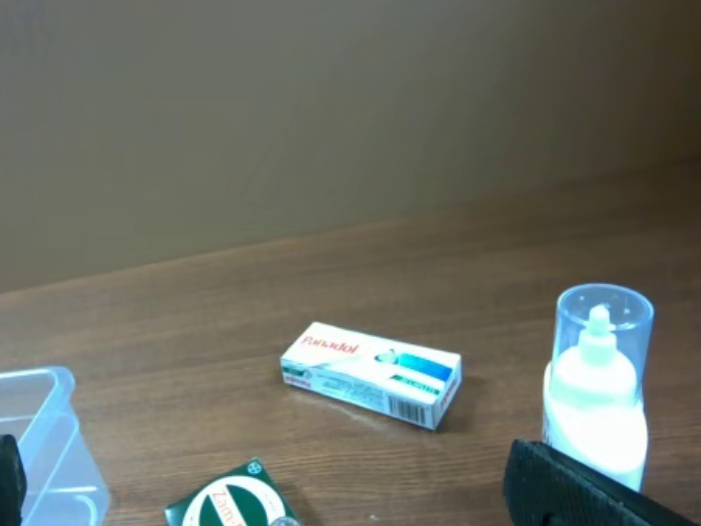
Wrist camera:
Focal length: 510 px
What lateral and vertical jog brings the TCP onto the line toward the green Zam-Buk box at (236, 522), in millimeters? Reply in plain English.
For a straight-on approach to the green Zam-Buk box, shift the end effector 22 millimetres left and 153 millimetres down.
how far till the fingertips are even with the small white bottle
Answer in millimeters. Reply in plain English.
Along where the gripper points, the separation between its tips and the small white bottle is 78 millimetres.
What's the remaining forward stroke to the green Zam-Buk box, in millimeters? Reply in plain English.
The approach-axis offset between the TCP and the green Zam-Buk box is 113 millimetres.
By how much, and which way, is the small white bottle off to the side of the gripper, in millimeters? Reply in plain English.
Laterally, the small white bottle lies away from the gripper tips by 113 millimetres right.
